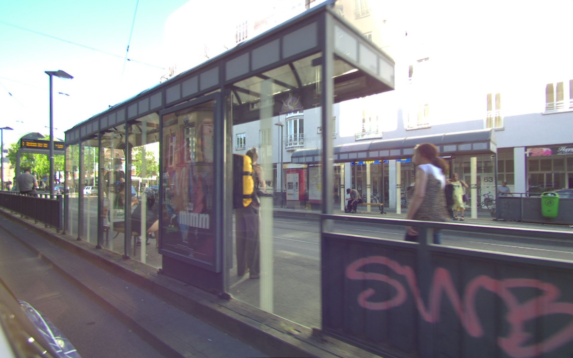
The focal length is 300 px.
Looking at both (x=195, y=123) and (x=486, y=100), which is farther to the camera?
(x=486, y=100)

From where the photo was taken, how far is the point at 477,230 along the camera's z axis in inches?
336

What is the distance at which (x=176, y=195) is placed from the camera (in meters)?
3.69

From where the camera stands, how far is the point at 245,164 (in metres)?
3.53

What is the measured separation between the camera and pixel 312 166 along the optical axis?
7.65 feet

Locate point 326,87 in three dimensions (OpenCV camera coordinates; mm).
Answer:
(341, -676, 2280)

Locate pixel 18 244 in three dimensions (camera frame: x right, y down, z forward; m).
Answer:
(-6.52, 1.60, 7.37)

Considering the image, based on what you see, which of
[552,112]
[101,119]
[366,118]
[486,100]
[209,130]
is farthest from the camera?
[366,118]

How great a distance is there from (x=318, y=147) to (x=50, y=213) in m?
8.65

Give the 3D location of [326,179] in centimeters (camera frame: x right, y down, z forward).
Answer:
(34, 1, 225)

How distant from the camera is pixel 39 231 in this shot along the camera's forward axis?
8213 millimetres

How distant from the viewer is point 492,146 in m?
8.94

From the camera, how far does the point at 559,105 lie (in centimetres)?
1431

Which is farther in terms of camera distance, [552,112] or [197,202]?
[197,202]

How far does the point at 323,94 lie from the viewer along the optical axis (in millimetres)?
2299

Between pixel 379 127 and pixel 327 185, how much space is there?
18995 millimetres

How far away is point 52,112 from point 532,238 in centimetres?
1349

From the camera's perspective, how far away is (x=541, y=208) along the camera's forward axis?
363 inches

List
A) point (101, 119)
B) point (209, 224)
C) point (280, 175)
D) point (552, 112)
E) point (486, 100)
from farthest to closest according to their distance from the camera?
point (486, 100) → point (552, 112) → point (209, 224) → point (101, 119) → point (280, 175)

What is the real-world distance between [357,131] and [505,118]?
919cm

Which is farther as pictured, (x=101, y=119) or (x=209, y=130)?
(x=101, y=119)

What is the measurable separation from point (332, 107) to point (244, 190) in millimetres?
1611

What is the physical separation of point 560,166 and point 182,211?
22.3 meters
